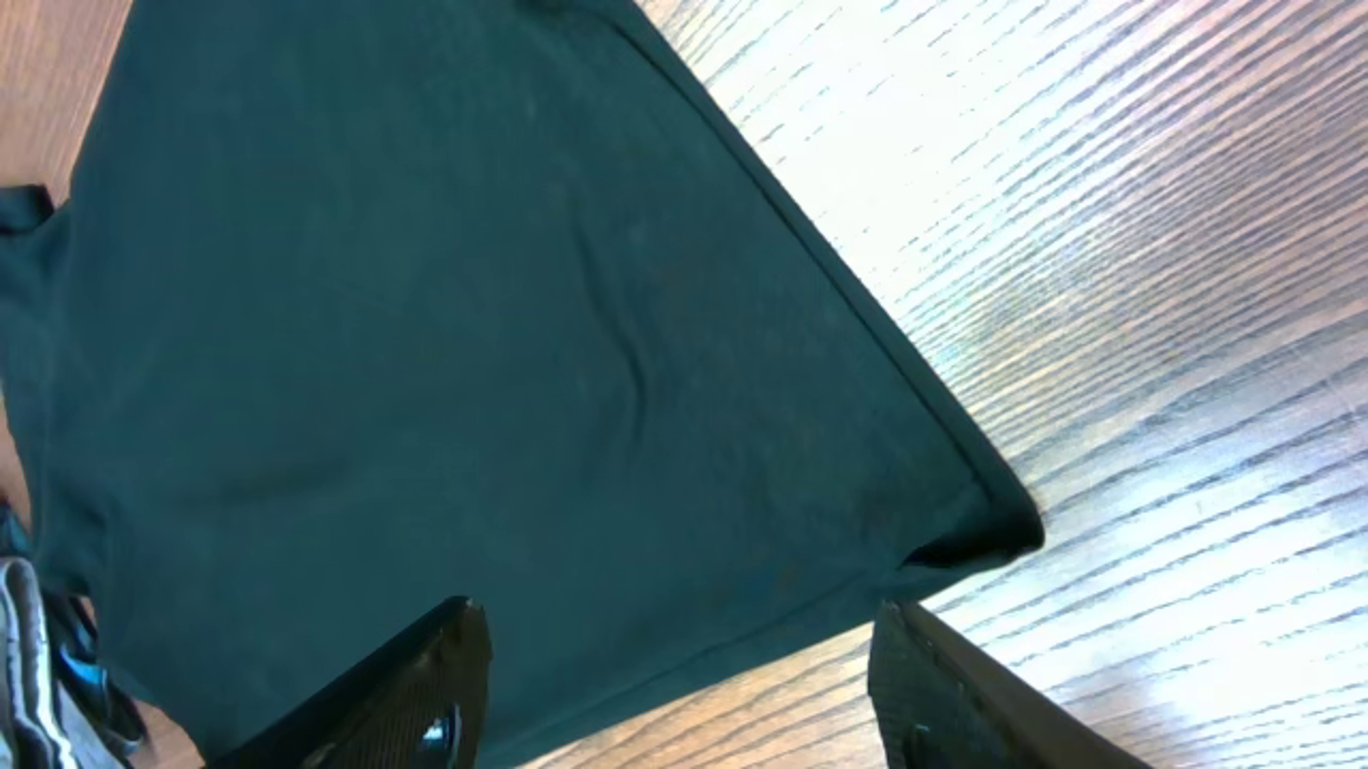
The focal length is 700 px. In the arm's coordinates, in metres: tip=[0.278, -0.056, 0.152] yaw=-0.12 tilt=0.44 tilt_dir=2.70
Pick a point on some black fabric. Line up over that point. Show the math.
Black fabric: at (449, 340)
Going straight down, the gripper lands at: (875, 361)
Offset right in the picture ≈ -0.190 m
Offset up in the picture ≈ -0.013 m (as if seen from straight overhead; perspective puts the point's pixel above the landing spot)
Picture right, in the arm's axes = (cos(yaw), sin(yaw)) = (cos(-0.12), sin(-0.12)) = (0.993, -0.120)
Picture up, in the arm's axes = (-sin(yaw), cos(yaw)) = (0.120, 0.993)
Move = offset right × picture right + offset up × picture up = -0.190 × (0.993, -0.120) + (-0.013) × (0.120, 0.993) = (-0.190, 0.010) m
Goal = tip + move = (0.278, -0.056) + (-0.190, 0.010) = (0.088, -0.046) m
Distance to move = √((-0.190)² + 0.010²) = 0.190 m
Lined up to begin with (within 0.02 m)? 0.190 ≥ 0.02, so no
